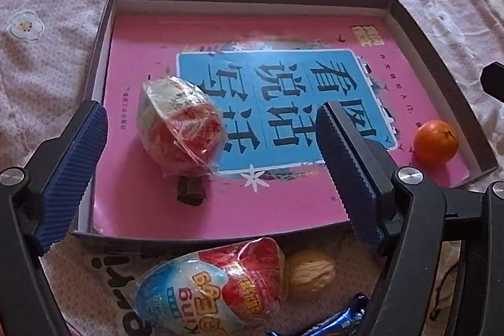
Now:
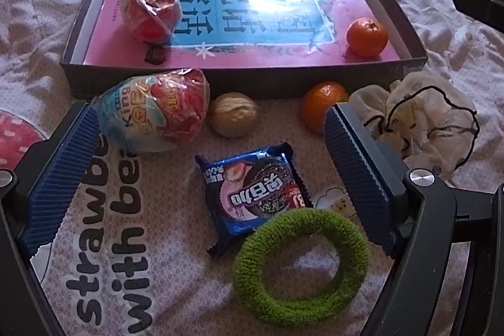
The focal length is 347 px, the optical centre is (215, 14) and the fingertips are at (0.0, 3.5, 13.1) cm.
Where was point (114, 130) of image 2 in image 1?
[169, 331]
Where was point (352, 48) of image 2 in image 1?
[419, 156]
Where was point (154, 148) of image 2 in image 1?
out of view
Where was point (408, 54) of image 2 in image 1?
[477, 165]
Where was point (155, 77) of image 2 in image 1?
[221, 266]
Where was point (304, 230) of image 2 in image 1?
out of view
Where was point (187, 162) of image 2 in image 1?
[254, 334]
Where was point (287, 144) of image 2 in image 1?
[363, 294]
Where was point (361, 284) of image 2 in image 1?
out of view
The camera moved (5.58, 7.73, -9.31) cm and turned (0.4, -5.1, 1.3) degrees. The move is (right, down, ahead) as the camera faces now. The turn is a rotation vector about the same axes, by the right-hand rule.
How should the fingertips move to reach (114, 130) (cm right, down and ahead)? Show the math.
Same point in image 1: (169, 331)
Lens distortion: too large to triangulate
Depth ≈ 20.4 cm
Right of the camera ≈ -6.3 cm
Down from the camera ≈ 7.3 cm
From the fingertips = (right, down, depth) - fingertips = (-6.3, 7.3, 20.4) - (0.0, 3.5, 13.1) = (-6.3, 3.8, 7.3) cm
Would closing now pinch that exact spot? no
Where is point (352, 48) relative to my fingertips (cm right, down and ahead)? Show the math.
Same point in image 1: (419, 156)
Lens distortion: too large to triangulate
Depth ≈ 29.0 cm
Right of the camera ≈ 12.2 cm
Down from the camera ≈ 3.0 cm
From the fingertips = (right, down, depth) - fingertips = (12.2, 3.0, 29.0) - (0.0, 3.5, 13.1) = (12.2, -0.5, 15.9) cm
Would closing now pinch that exact spot? no
